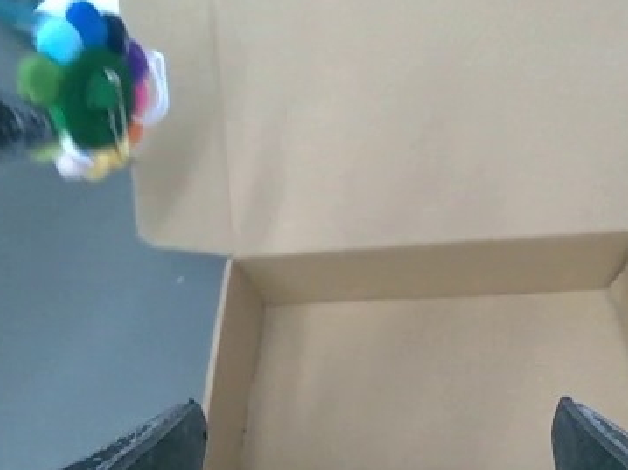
To extend this photo's scene beyond the flower toy located at column 90, row 74, continuing away from the gripper, should I add canvas on the right or left edge? Answer: left
Which side should I shove the flower toy located at column 90, row 74 from, right or left, so it slides out of the frame across the closer side edge? Answer: right
For the longest reach from an image edge to the paper box located at column 443, row 107, should the arm enter from the left or right edge? Answer: left
When the paper box located at column 443, row 107 is dragged toward the photo's centre, which side of it trails, left or right? Answer: right
